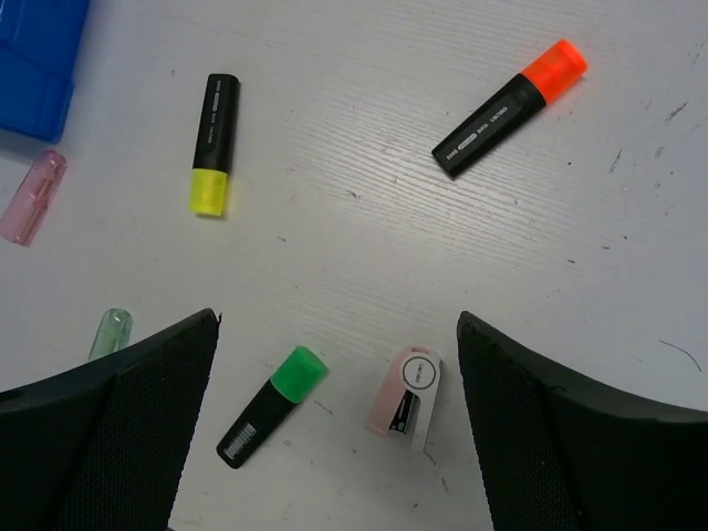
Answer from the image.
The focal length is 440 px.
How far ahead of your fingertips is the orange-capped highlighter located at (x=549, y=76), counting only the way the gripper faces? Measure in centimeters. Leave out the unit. 18.2
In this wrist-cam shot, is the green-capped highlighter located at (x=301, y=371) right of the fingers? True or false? false
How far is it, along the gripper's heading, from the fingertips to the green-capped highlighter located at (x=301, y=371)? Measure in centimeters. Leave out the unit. 5.6
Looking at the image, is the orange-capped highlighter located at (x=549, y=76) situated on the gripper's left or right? right
